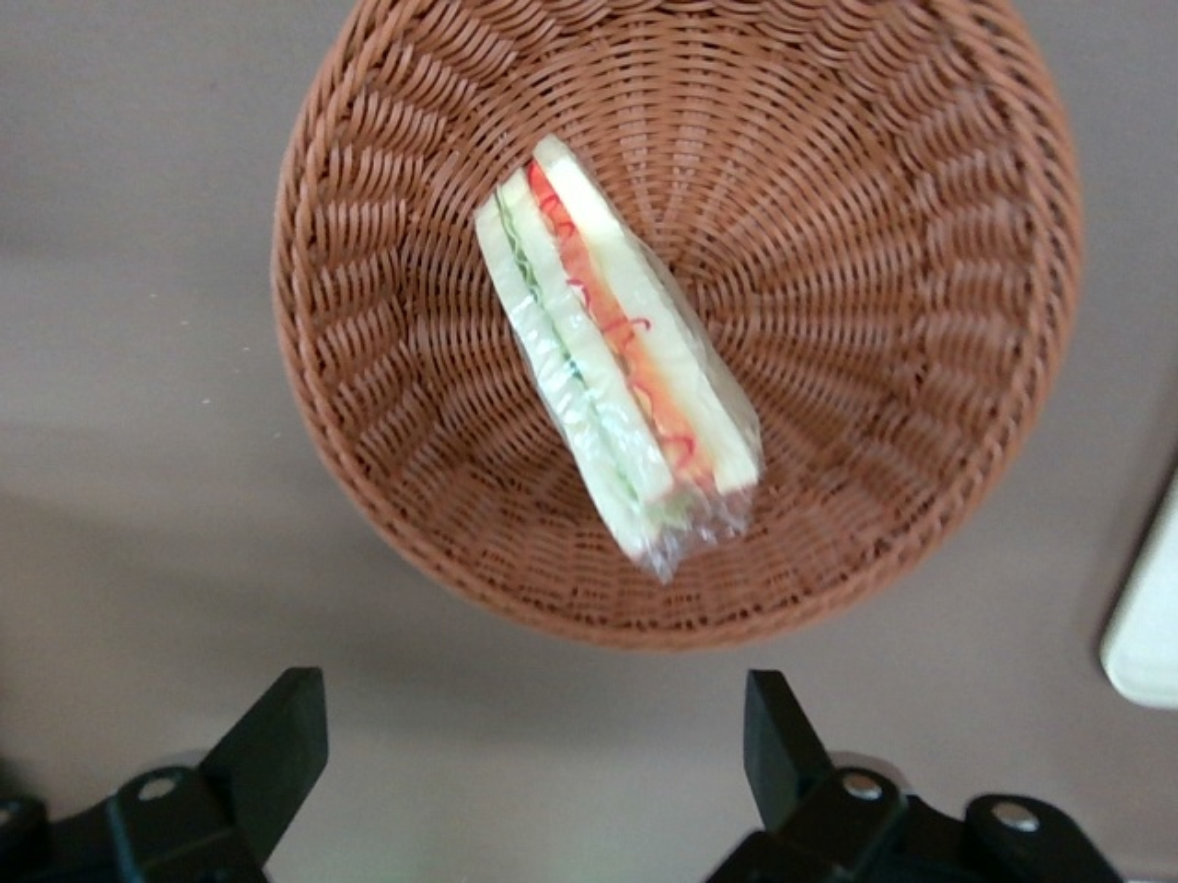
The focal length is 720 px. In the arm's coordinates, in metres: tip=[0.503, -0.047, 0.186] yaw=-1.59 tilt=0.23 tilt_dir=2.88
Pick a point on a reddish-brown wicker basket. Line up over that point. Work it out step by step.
Reddish-brown wicker basket: pixel (849, 170)
Where the gripper would land: (586, 411)
Error right in the image: about 0.106 m
Error up in the image: about 0.105 m
Image right, in the arm's axes = (cos(yaw), sin(yaw)) = (cos(-1.59), sin(-1.59)) = (-0.019, -1.000)
Image up, in the arm's axes = (-sin(yaw), cos(yaw)) = (1.000, -0.019)
Move = error right * image right + error up * image up = 0.106 * (-0.019, -1.000) + 0.105 * (1.000, -0.019) = (0.103, -0.108) m
Goal = tip + move = (0.503, -0.047) + (0.103, -0.108) = (0.606, -0.155) m
Distance to move = sqrt(0.103^2 + (-0.108)^2) = 0.149 m
Already lined up (within 0.02 m)? 0.149 >= 0.02, so no
